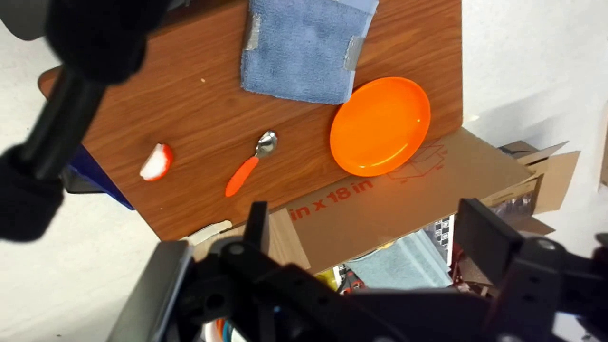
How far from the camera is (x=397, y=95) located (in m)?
0.57

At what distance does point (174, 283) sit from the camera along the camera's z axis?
9.6 cm

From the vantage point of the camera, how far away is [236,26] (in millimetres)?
456

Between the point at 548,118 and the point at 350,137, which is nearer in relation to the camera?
the point at 350,137

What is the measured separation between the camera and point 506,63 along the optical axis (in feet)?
4.72

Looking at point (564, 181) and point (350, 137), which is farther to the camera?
point (564, 181)

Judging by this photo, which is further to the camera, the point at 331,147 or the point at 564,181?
the point at 564,181

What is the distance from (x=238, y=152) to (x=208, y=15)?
199 millimetres

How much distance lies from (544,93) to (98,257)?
6.423 ft

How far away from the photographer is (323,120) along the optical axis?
0.56 m

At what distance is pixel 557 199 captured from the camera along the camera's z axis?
5.317 feet

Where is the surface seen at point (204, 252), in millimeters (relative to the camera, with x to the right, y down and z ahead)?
(-176, 142, 612)

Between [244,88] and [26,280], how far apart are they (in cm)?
125.6

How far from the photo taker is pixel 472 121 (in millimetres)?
1556

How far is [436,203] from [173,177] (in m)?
0.41

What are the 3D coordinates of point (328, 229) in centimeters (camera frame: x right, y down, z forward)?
(3.9, 9.1, 55.6)

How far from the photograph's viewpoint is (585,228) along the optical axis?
7.457 ft

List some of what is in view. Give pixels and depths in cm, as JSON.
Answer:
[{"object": "table", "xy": [204, 114], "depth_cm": 50.3}, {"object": "cardboard panel", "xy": [403, 204], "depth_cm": 55.8}, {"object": "blue cloth", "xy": [304, 52], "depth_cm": 47.5}]
